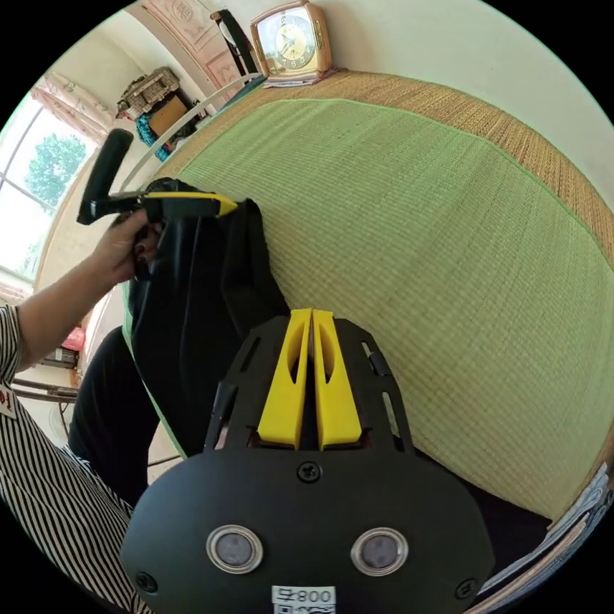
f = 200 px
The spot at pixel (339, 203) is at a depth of 27 cm.
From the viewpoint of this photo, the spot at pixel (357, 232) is 25 cm away.
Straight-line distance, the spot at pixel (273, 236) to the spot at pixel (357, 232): 12 cm.
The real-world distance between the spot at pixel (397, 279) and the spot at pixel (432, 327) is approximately 7 cm.
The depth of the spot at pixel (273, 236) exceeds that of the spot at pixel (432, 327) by 10 cm.
